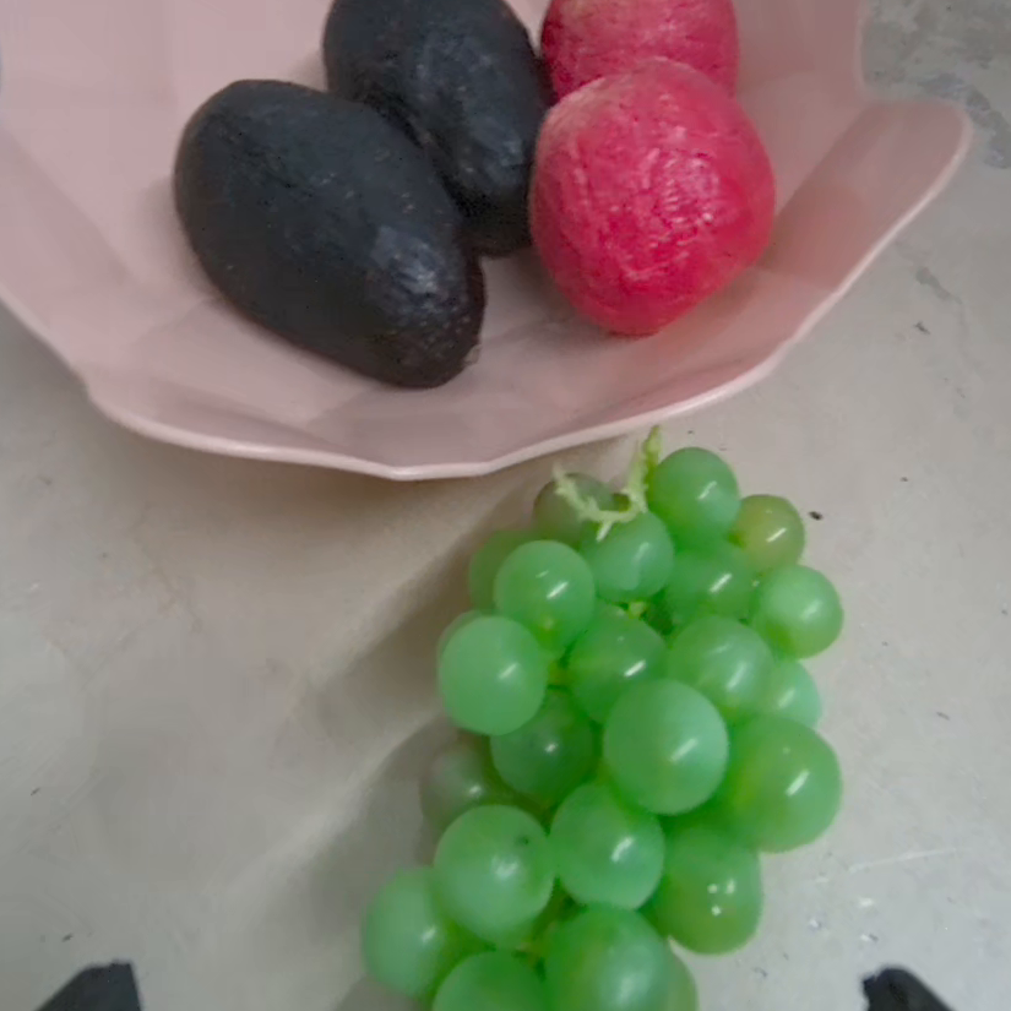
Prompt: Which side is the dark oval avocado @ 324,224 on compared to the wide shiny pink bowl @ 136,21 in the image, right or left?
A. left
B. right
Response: B.

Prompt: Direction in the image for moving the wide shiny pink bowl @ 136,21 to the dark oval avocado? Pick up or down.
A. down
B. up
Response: A.

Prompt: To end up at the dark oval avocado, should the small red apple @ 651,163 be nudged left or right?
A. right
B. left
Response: B.

